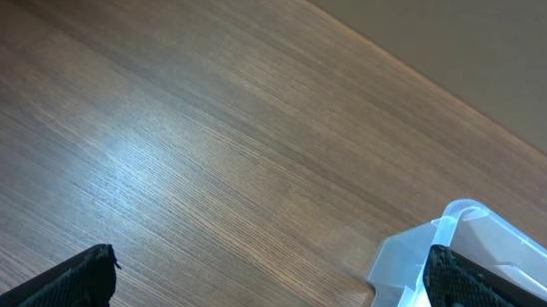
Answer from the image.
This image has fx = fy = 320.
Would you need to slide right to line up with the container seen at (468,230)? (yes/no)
yes

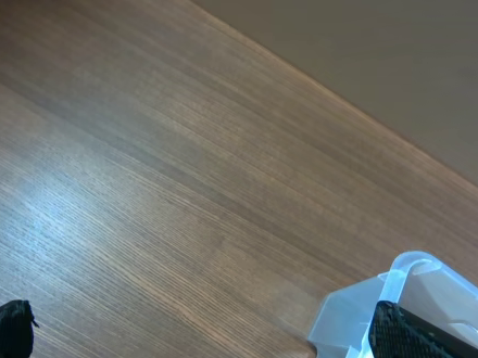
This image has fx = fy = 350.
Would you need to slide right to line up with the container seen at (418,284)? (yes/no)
yes

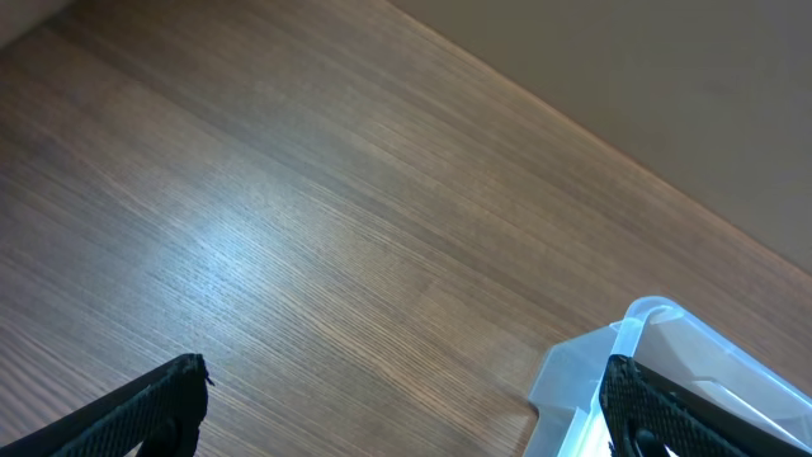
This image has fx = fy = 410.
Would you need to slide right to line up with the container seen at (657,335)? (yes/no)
yes

